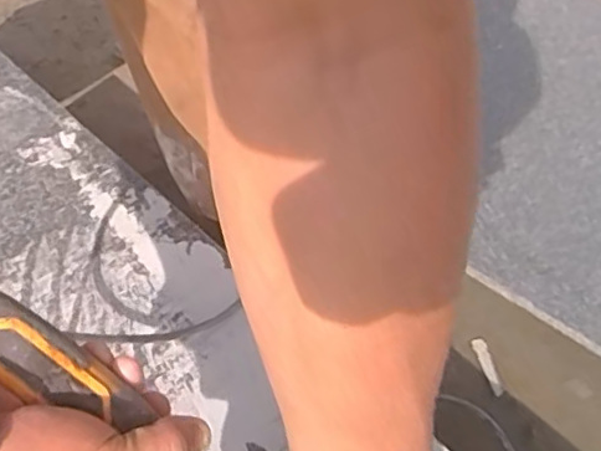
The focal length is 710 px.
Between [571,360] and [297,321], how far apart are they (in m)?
0.60

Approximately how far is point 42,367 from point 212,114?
13.7 centimetres

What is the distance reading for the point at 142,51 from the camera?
0.56 m

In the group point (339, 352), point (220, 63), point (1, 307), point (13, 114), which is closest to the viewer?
point (220, 63)

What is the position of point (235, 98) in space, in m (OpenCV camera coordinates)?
(-0.020, -0.039, 0.220)

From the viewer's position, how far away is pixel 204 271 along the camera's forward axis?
583 mm

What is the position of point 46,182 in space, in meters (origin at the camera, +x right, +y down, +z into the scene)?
(-0.225, -0.038, 0.618)

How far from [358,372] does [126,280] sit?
0.36m

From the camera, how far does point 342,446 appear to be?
27.1 centimetres

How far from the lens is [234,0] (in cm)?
19.4

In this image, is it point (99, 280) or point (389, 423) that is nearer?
point (389, 423)

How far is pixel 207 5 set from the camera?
0.20 metres

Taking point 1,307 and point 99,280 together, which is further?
point 99,280

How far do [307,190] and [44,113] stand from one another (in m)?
0.51

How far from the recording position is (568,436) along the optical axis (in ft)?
2.37

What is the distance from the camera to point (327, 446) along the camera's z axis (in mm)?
274

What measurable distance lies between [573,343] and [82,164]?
0.53 metres

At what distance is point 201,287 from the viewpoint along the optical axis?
57.4 cm

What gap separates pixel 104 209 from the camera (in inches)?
24.00

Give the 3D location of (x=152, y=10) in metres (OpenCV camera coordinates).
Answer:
(-0.110, -0.158, 0.524)

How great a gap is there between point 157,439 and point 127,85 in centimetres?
71.2

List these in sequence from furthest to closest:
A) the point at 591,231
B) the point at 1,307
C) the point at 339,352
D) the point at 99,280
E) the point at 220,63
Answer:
the point at 591,231 → the point at 99,280 → the point at 1,307 → the point at 339,352 → the point at 220,63

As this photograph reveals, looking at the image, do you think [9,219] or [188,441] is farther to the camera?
[9,219]
